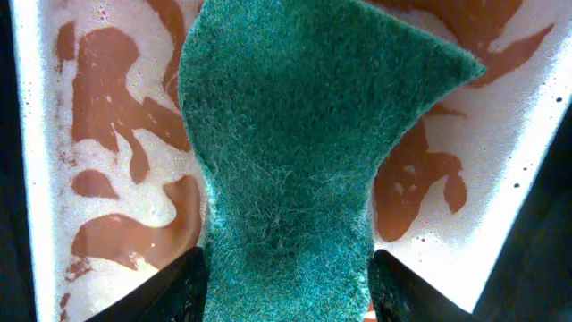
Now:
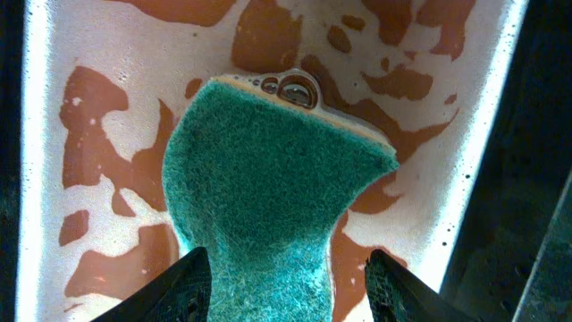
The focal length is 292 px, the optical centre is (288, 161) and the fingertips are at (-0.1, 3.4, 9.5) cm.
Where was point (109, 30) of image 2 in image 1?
out of view
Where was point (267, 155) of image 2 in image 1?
[310, 56]
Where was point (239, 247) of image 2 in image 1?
[272, 178]
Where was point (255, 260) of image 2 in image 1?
[292, 194]
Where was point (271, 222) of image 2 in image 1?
[313, 147]
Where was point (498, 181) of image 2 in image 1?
out of view
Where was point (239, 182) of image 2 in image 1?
[272, 94]
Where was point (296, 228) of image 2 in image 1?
[342, 156]
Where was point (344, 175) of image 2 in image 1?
[407, 87]
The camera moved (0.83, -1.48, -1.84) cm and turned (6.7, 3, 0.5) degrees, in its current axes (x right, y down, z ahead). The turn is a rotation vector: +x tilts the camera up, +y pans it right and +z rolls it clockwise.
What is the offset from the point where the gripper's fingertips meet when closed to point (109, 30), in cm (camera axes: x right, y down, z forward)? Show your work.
Match in image 1: out of view, so can't triangulate
Depth ~ 10.5 cm
Right of the camera ~ -6.6 cm
Down from the camera ~ -4.8 cm
From the fingertips = (right, down, depth) - fingertips = (-6.6, -4.8, 10.5) - (-0.1, 3.4, 9.5) = (-6.5, -8.2, 1.0) cm
Between the fingers? no
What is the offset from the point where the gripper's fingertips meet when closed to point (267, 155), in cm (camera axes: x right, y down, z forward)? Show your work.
Match in image 1: (310, 56)
Lens distortion: small
Corrected for the turn = (310, 56) rotated by (-6.7, -3, -0.5) degrees = (293, 93)
Shift in y = 93 - 155 = -62 px
Pixels from centre = 93 - 161 = -68 px
Depth = (focal length * move down - pixels from centre * move ahead) / shift = (292 * (-1.48) - (-68) * (-1.84)) / (-62) = (-432.16 - 125.12) / (-62) = -557.28 / (-62) = 9.0 cm
Right of the camera = (x - centre x) * depth / focal length = (267 - 288) * 9.0 / 292 = -0.6 cm
Down from the camera = (y - centre y) * depth / focal length = (155 - 161) * 9.0 / 292 = -0.2 cm
From the fingertips = (right, down, depth) - fingertips = (-0.6, -0.2, 9.0) - (-0.1, 3.4, 9.5) = (-0.5, -3.6, -0.5) cm
Between the fingers? no
